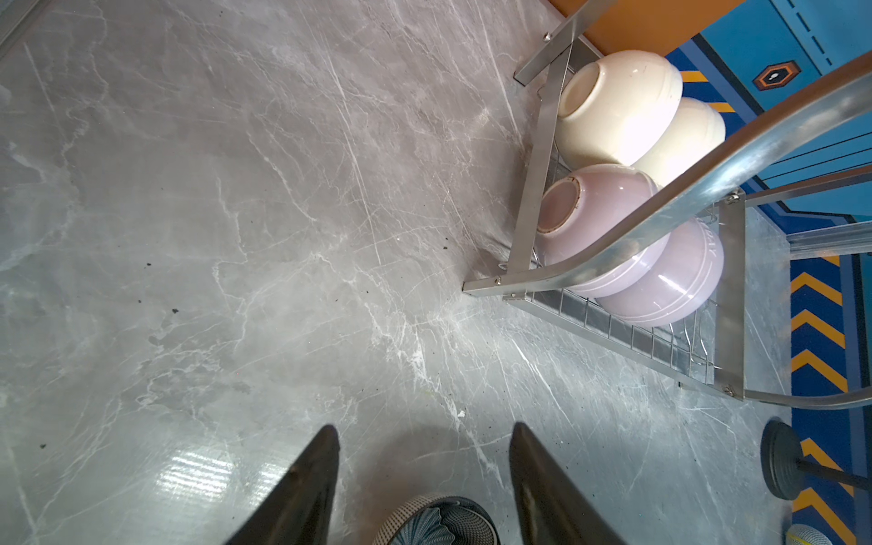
Operator: How should the jaws travel relative to themselves to get to the cream bowl seen at column 695, row 133?
Robot: 24.5 centimeters right, then 6.5 centimeters up, then 23.8 centimeters forward
Operator: How far to the left or right of where the gripper is pointing is the glossy lilac bowl seen at column 679, row 282?
Robot: 20.9 centimeters right
Operator: How far should the end effector advance along its axis to be level with the glossy lilac bowl seen at column 679, row 282?
Robot: 15.7 centimeters
